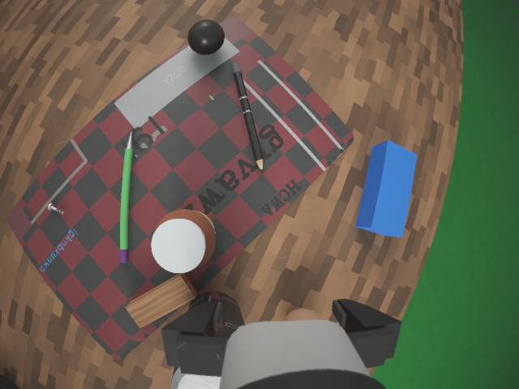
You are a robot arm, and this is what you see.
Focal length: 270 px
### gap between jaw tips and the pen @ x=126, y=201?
17.7 centimetres

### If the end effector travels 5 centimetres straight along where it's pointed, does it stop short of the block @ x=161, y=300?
Yes

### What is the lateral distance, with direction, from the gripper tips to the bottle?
5.1 centimetres left

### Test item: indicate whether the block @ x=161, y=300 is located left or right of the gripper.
Left

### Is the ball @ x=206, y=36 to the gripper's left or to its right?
Left

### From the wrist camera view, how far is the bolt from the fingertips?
24.5 centimetres

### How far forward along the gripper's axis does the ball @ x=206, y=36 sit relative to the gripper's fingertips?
10.5 centimetres

